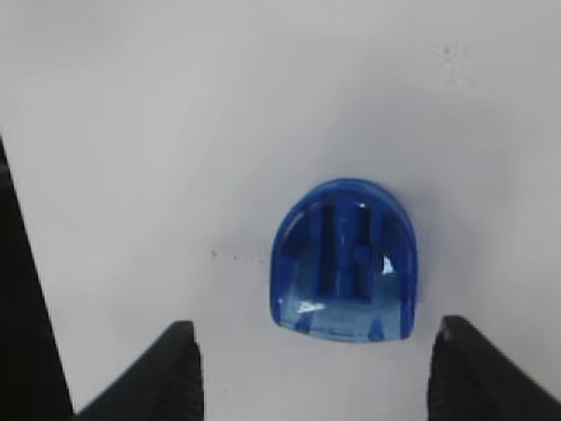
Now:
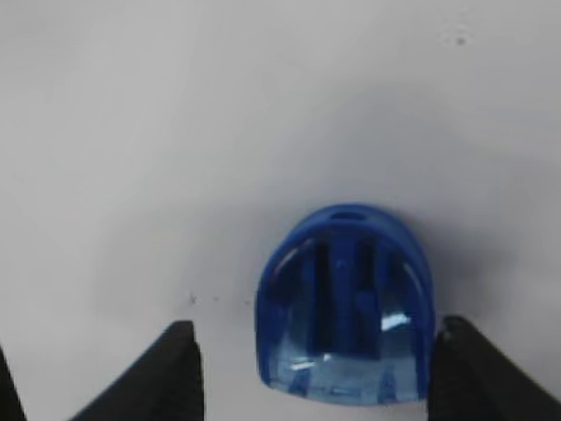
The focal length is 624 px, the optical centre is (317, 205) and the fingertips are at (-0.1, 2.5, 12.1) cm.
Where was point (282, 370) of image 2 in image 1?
[290, 313]
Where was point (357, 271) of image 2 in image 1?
[356, 227]
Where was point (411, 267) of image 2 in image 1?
[400, 226]
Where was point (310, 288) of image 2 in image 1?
[317, 240]
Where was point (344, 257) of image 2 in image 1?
[346, 216]
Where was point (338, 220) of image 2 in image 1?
[341, 187]
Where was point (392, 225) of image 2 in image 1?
[384, 194]
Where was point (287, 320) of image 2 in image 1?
[295, 271]
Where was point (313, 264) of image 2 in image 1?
[320, 220]
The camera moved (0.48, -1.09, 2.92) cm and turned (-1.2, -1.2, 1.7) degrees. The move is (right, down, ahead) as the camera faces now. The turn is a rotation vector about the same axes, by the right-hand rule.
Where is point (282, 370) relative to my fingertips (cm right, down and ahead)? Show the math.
In image 1: (290, 313)
Lens distortion: small
Corrected for the turn = (290, 313) rotated by (1.2, 1.2, -1.7) degrees = (306, 300)
Disparity in y = 300 - 370 = -70 px
Pixels from centre = 300 - 205 = 95 px
Depth = (focal length · move down - pixels from centre · move ahead) / disparity = (624 · (-1.09) - 95 · 2.92) / (-70) = (-680.16 - 277.4) / (-70) = -957.56 / (-70) = 13.7 cm
Right of the camera = (x - centre x) · depth / focal length = (282 - 317) · 13.7 / 624 = -0.8 cm
Down from the camera = (y - centre y) · depth / focal length = (370 - 205) · 13.7 / 624 = 3.6 cm
From the fingertips = (right, down, depth) - fingertips = (-0.8, 3.6, 13.7) - (-0.1, 2.5, 12.1) = (-0.7, 1.1, 1.6) cm
Is that point where the fingertips would close? maybe
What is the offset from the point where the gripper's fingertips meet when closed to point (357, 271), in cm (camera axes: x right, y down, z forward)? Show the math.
In image 1: (356, 227)
Lens distortion: small
Corrected for the turn = (356, 227) rotated by (1.2, 1.2, -1.7) degrees = (370, 213)
Disparity in y = 213 - 271 = -58 px
Pixels from centre = 213 - 205 = 8 px
Depth = (focal length · move down - pixels from centre · move ahead) / disparity = (624 · (-1.09) - 8 · 2.92) / (-58) = (-680.16 - 23.36) / (-58) = -703.52 / (-58) = 12.1 cm
Right of the camera = (x - centre x) · depth / focal length = (357 - 317) · 12.1 / 624 = 0.8 cm
Down from the camera = (y - centre y) · depth / focal length = (271 - 205) · 12.1 / 624 = 1.3 cm
From the fingertips = (right, down, depth) - fingertips = (0.8, 1.3, 12.1) - (-0.1, 2.5, 12.1) = (0.9, -1.2, 0.0) cm
Is that point where the fingertips would close? maybe
